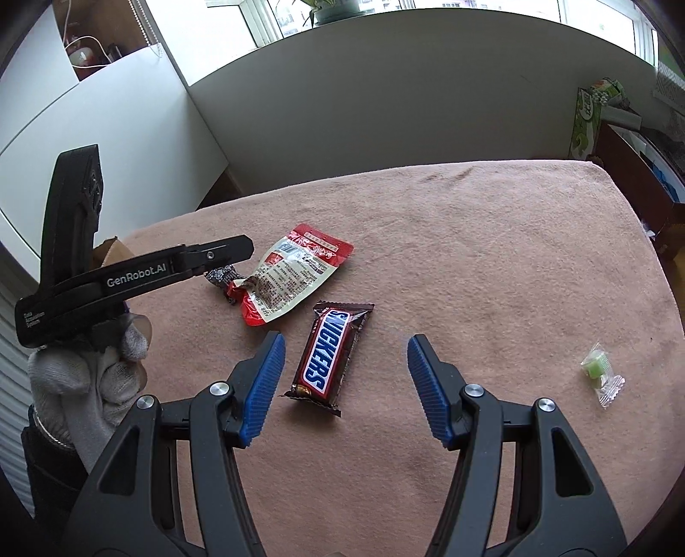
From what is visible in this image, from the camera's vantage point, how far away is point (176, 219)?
14.52 inches

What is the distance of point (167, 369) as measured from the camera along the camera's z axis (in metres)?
0.20

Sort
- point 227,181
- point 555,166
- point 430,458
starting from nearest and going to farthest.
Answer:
point 430,458 < point 555,166 < point 227,181

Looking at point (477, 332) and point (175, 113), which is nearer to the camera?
point (477, 332)

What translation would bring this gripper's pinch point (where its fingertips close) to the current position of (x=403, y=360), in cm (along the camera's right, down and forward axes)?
(3.5, 1.9, 2.3)

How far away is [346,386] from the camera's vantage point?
0.500 feet

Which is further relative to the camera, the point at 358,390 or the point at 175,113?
the point at 175,113

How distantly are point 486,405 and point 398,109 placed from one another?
27.42 inches

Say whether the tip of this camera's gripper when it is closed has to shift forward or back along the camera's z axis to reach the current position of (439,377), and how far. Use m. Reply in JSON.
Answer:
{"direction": "back", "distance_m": 0.046}

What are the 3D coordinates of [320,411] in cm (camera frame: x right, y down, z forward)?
(-1.4, 8.7, 14.5)

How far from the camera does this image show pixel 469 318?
0.508ft

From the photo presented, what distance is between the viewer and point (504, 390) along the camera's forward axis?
120 millimetres

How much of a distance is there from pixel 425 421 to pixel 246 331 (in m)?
0.15

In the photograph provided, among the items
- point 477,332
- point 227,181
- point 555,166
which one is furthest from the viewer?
point 227,181

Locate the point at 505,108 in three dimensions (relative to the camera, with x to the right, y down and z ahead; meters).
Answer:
(0.427, -0.429, 0.500)

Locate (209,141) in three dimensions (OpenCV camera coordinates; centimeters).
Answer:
(-43.1, -41.3, 69.0)

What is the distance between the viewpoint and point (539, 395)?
0.358 ft

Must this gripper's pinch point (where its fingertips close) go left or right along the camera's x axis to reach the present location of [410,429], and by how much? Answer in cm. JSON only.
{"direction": "right", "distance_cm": 3.6}

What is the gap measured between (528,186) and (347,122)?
563 mm

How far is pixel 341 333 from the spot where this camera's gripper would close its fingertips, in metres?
0.03

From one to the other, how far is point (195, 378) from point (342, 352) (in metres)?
0.13

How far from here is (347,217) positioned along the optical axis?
9.60 inches

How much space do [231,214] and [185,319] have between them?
0.484ft

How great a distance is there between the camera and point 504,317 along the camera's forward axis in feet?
0.48

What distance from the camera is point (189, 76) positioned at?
53.8cm

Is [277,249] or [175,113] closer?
[277,249]

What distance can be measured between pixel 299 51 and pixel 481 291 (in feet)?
2.19
